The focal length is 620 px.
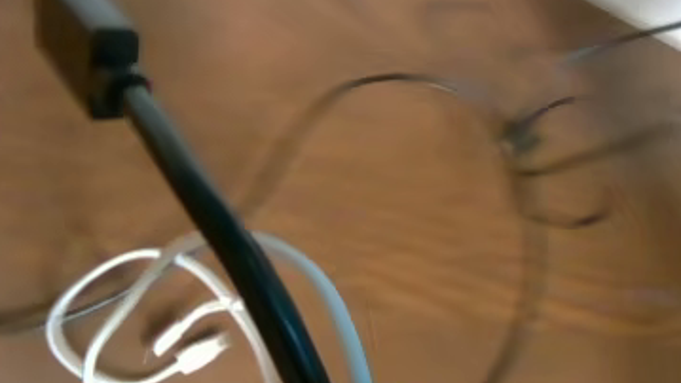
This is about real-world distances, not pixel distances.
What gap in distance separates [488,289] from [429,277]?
59mm

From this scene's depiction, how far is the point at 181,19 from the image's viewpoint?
0.414 metres

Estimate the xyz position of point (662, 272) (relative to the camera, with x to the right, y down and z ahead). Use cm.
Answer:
(32.5, 8.1, 60.1)

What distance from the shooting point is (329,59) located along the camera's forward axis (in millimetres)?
465

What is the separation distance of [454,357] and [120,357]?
0.238m

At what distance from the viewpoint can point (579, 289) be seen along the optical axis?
53.9 centimetres

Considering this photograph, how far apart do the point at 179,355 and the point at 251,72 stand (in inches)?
7.59

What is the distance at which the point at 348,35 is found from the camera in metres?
0.478

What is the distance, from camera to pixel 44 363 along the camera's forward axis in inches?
13.06

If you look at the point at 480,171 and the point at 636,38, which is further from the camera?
the point at 636,38

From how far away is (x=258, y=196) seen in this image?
1.353 ft

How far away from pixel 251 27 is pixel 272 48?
2.0cm

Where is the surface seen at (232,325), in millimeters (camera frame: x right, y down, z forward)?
(-67, 83, 385)

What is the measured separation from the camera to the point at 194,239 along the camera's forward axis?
385mm

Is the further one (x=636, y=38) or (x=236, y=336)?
(x=636, y=38)

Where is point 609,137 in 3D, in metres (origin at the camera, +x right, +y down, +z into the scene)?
(0.270, -0.054, 0.606)

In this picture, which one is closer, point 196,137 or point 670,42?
point 196,137

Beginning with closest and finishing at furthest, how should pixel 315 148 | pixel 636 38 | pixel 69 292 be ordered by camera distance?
pixel 69 292
pixel 315 148
pixel 636 38

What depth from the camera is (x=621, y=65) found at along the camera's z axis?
0.644 meters

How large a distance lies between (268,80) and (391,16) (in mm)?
132

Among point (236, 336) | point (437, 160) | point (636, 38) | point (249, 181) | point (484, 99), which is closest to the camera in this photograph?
point (236, 336)

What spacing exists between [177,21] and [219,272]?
0.547ft

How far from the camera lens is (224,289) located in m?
0.387
